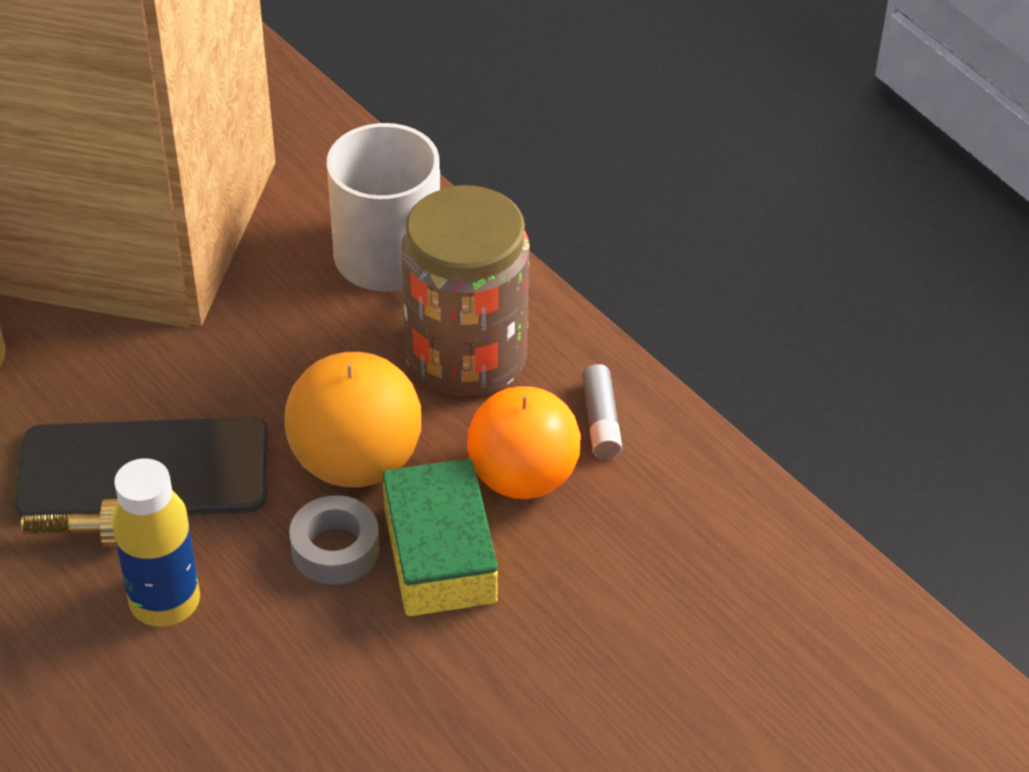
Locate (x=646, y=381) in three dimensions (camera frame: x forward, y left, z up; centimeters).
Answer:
(138.9, -8.6, 0.3)

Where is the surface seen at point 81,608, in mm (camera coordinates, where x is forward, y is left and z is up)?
(1263, 256, -132)

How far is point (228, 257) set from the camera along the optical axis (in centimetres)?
145.3

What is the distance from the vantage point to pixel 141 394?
1377 mm

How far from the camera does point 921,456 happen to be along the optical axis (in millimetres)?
2189

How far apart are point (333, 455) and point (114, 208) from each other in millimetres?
222

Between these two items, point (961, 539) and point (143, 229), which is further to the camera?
point (961, 539)

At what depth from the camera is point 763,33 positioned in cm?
264.6

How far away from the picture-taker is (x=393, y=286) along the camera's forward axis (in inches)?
56.64

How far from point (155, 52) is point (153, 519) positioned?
27.6cm

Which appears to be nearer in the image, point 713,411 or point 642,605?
point 642,605

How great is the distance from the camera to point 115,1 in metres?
1.221

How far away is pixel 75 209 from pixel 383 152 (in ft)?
0.704

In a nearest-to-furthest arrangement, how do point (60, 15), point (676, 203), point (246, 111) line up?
point (60, 15)
point (246, 111)
point (676, 203)

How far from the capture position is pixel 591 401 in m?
1.357

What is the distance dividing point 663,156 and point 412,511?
4.244 ft

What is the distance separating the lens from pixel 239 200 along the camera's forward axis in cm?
145.5
